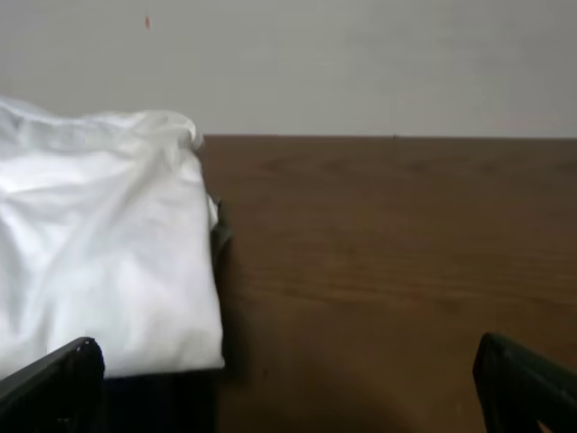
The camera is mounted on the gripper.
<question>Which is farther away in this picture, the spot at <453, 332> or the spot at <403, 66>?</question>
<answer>the spot at <403, 66></answer>
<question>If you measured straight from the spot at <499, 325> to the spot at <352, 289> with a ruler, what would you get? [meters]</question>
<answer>about 0.12 metres</answer>
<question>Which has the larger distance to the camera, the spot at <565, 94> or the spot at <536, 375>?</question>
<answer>the spot at <565, 94></answer>
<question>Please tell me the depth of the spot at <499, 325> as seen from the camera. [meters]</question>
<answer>about 0.31 metres</answer>
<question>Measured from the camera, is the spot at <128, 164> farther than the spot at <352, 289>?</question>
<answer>no</answer>
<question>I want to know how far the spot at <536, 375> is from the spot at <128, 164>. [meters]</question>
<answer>about 0.22 metres</answer>
